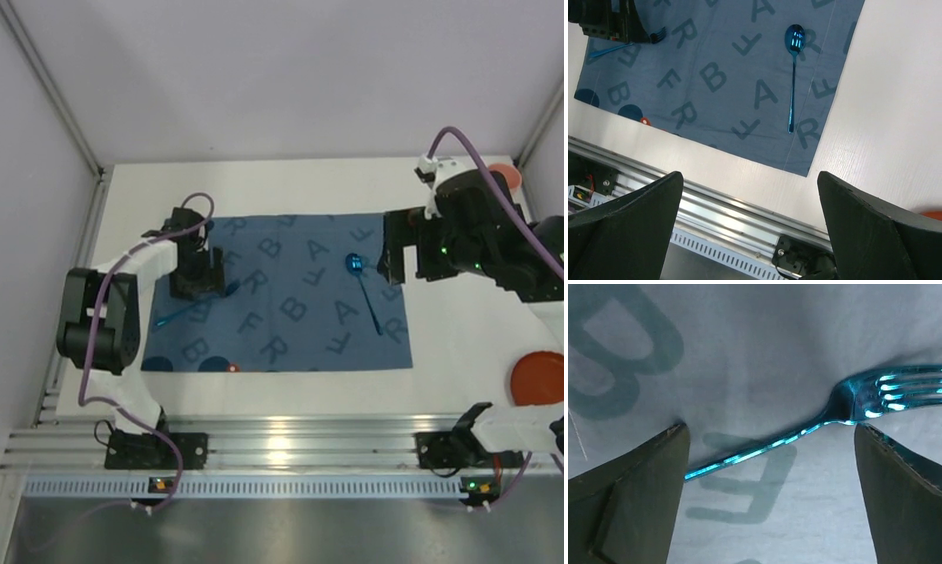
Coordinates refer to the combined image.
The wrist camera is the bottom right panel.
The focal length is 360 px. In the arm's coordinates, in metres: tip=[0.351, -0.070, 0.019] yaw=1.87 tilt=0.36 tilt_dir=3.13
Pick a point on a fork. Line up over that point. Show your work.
Fork: pixel (873, 401)
Spot straight below the gripper: (770, 430)
Gap right in the picture ~ 0.042 m
Gap up in the picture ~ 0.013 m
Picture right, in the arm's axes = (cos(yaw), sin(yaw)) = (cos(1.87), sin(1.87)) = (-0.295, 0.956)
Picture up, in the arm's axes = (-sin(yaw), cos(yaw)) = (-0.956, -0.295)
Move = gap right * picture right + gap up * picture up = 0.042 * (-0.295, 0.956) + 0.013 * (-0.956, -0.295) = (-0.025, 0.036) m
Target = tip + move = (0.351, -0.070) + (-0.025, 0.036) = (0.326, -0.034) m
Length of the move = sqrt((-0.025)**2 + 0.036**2) = 0.044 m
Lined up already (within 0.02 m)? 0.044 >= 0.02, so no
